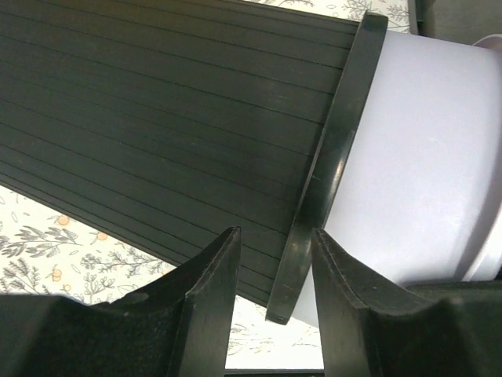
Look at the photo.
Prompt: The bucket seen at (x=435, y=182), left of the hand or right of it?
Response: right

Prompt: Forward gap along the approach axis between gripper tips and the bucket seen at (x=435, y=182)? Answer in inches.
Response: 0.9

